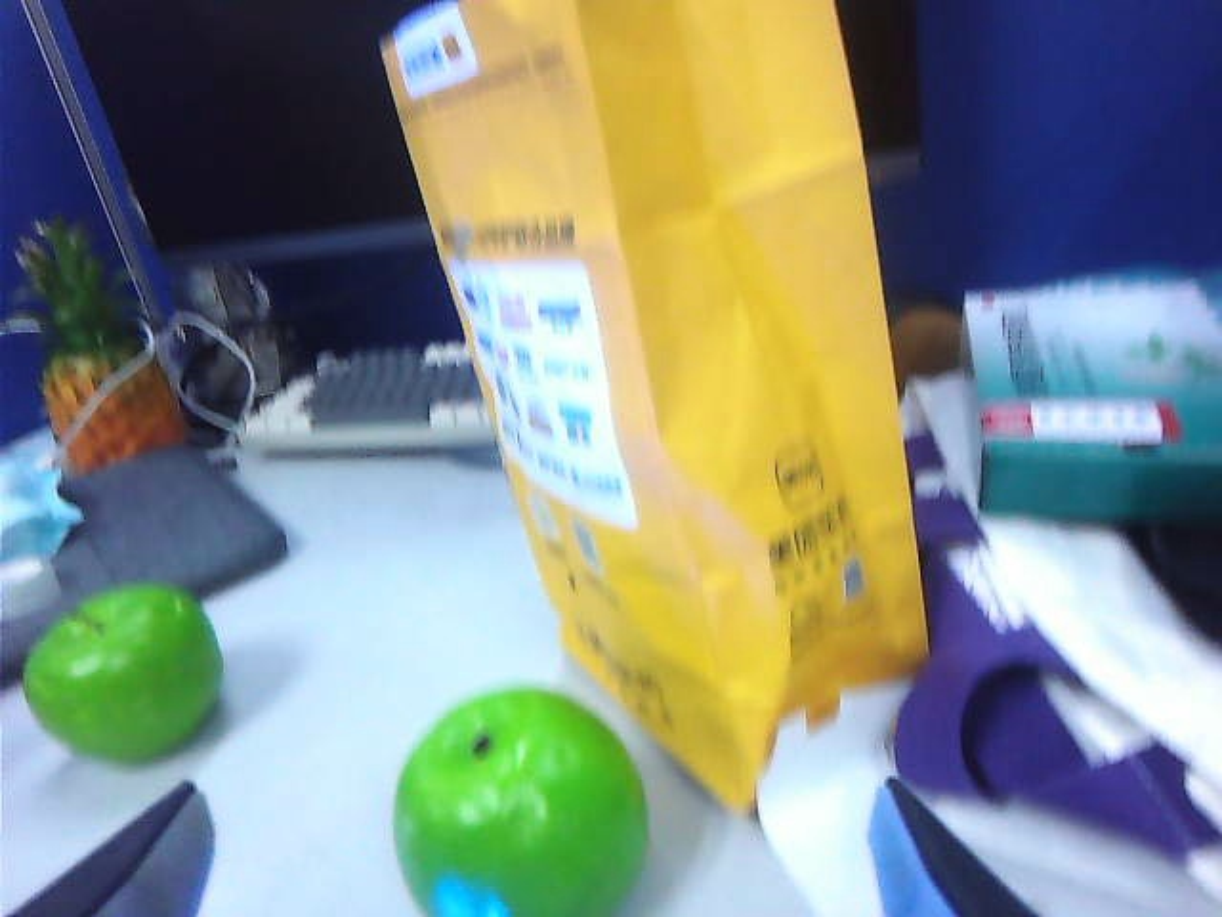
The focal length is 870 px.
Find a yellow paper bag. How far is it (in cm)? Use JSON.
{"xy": [669, 365], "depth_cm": 25.6}
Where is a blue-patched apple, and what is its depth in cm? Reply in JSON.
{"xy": [520, 805], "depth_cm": 25.7}
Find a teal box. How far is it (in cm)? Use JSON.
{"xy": [1098, 392], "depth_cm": 36.0}
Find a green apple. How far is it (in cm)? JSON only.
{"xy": [121, 669], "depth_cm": 38.1}
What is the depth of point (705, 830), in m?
0.32
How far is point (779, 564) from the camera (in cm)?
28.3
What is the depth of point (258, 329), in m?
0.81
